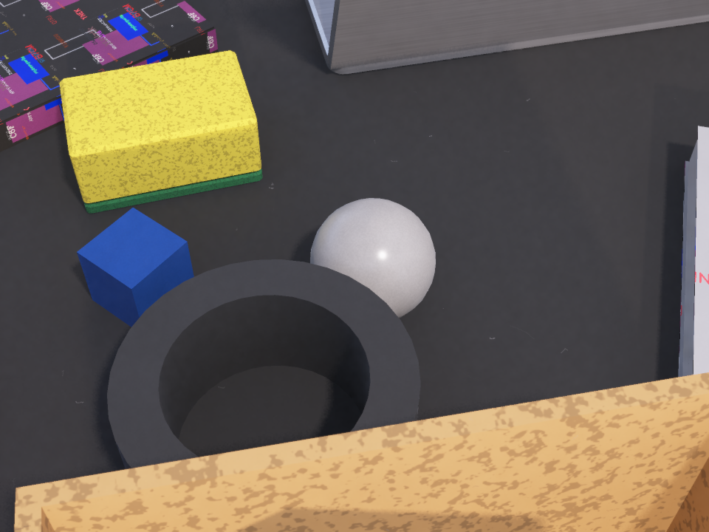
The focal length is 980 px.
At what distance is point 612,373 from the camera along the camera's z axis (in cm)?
41.0

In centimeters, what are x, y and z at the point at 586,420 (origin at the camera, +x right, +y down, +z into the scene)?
(6.2, 4.1, 26.1)

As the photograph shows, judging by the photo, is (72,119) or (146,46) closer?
(72,119)

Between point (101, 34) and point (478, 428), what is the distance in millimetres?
366

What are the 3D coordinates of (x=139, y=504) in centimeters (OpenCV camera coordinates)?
(-5.5, 6.1, 24.9)

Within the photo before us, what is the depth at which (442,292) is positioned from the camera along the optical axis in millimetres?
438

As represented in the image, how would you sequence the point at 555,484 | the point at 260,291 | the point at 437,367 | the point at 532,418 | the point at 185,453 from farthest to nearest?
the point at 437,367 → the point at 260,291 → the point at 185,453 → the point at 555,484 → the point at 532,418

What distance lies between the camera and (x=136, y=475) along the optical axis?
0.246 meters

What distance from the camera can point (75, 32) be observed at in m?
0.532

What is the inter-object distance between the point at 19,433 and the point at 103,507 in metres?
0.161

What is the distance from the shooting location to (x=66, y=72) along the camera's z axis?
20.09 inches

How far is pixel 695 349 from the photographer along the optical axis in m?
0.388

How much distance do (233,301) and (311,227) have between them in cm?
9.8

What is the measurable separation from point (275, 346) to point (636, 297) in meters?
0.163

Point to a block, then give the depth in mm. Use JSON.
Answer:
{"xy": [134, 265], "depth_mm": 405}

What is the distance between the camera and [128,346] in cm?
35.9

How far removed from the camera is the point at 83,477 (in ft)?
0.806

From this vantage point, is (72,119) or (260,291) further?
(72,119)
